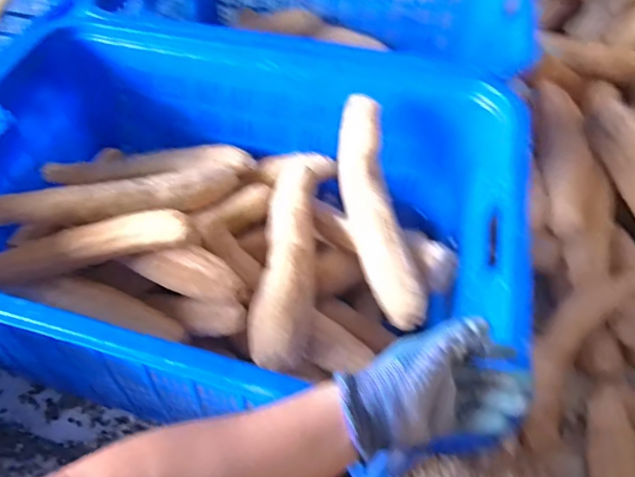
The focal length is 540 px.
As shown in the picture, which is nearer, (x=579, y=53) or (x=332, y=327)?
(x=332, y=327)

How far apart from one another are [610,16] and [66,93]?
1208 mm

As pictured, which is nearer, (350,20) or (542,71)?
(542,71)

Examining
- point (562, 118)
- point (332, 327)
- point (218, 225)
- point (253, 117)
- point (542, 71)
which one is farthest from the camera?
point (542, 71)

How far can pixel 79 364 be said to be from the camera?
0.750 m

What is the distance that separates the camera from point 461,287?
2.531ft

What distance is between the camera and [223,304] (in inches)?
30.65

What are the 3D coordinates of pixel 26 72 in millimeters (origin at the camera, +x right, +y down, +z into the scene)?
(-499, -285, 860)

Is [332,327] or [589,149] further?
[589,149]

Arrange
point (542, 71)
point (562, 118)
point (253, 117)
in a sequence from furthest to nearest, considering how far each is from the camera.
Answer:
point (542, 71), point (562, 118), point (253, 117)

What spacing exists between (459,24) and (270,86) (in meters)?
0.715

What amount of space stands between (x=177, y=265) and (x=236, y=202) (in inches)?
7.15

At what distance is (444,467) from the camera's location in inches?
33.32

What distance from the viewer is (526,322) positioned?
1.920 feet

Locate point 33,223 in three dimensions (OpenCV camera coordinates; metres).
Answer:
(-0.448, -0.023, 0.796)

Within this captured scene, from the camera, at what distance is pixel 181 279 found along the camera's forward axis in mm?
790

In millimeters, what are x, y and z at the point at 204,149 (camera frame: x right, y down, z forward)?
(-214, -168, 996)

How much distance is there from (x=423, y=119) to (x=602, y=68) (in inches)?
19.86

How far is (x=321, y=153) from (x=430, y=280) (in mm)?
328

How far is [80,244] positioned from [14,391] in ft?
1.152

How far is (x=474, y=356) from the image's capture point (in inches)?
18.91

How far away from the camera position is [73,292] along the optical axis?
0.796 metres

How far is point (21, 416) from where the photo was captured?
87.5 centimetres
